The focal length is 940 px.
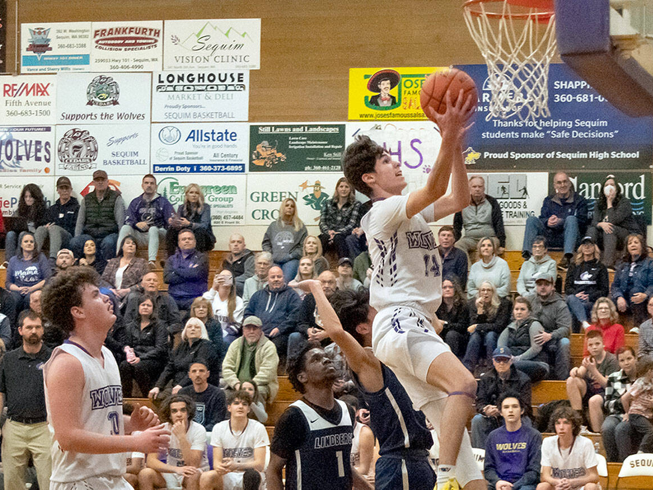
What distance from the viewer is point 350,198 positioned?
13.3 meters

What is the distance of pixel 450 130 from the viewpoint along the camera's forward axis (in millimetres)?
4232

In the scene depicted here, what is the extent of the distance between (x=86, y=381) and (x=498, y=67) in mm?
9661

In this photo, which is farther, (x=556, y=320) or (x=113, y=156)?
(x=113, y=156)

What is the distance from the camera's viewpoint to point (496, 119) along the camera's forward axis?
1458 centimetres

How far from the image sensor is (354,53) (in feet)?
49.9

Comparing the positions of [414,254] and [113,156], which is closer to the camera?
[414,254]

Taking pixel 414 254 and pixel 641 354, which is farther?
pixel 641 354

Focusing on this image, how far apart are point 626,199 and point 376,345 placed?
30.3 feet

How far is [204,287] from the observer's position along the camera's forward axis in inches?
515

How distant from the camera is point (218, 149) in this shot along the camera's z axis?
15257mm

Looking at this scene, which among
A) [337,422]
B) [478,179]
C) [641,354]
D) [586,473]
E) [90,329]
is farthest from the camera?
[478,179]

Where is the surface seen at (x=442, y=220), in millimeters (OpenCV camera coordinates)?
(1779, -377, 14493)

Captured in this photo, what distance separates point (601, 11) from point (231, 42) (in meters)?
11.8

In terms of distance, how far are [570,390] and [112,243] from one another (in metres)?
7.16

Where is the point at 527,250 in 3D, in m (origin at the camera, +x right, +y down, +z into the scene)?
(2.79, 0.08, 13.07)

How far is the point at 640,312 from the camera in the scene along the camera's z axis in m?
11.5

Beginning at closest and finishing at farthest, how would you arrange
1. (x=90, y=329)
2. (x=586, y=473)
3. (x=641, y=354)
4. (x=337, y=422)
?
1. (x=90, y=329)
2. (x=337, y=422)
3. (x=586, y=473)
4. (x=641, y=354)

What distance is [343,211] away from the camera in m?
13.2

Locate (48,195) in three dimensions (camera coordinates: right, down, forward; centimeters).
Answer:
(-457, -82, 1555)

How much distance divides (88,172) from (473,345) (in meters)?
7.63

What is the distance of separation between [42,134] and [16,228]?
186 centimetres

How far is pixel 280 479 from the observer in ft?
15.7
